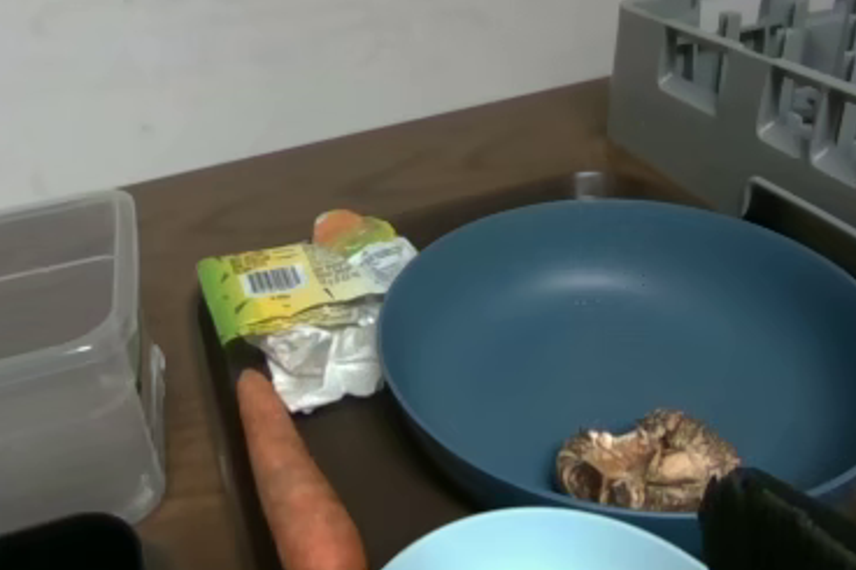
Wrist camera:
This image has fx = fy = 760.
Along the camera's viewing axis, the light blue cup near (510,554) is 23.5 cm out.
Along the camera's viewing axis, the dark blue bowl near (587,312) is 38.2 cm out.
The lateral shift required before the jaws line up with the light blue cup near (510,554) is 5.0 cm to the right.
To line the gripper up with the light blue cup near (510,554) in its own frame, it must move 11.9 cm down.
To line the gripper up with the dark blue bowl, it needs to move 11.9 cm to the right.
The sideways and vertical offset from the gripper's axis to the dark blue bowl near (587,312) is 11.9 cm to the right and 12.8 cm down.
